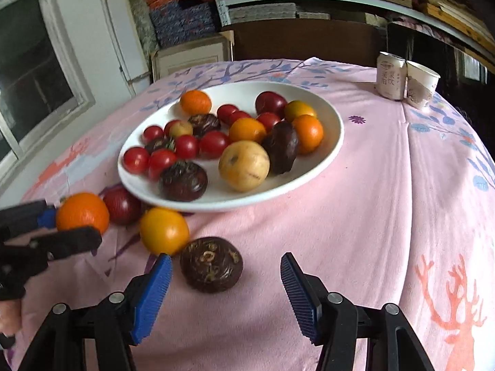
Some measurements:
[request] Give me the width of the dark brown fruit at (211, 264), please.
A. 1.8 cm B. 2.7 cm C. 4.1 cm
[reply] C
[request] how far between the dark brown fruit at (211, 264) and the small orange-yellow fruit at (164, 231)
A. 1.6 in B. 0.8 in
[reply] A
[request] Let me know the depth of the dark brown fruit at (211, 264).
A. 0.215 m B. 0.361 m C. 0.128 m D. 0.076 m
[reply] C
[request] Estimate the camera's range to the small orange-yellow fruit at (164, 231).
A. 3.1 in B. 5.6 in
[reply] B
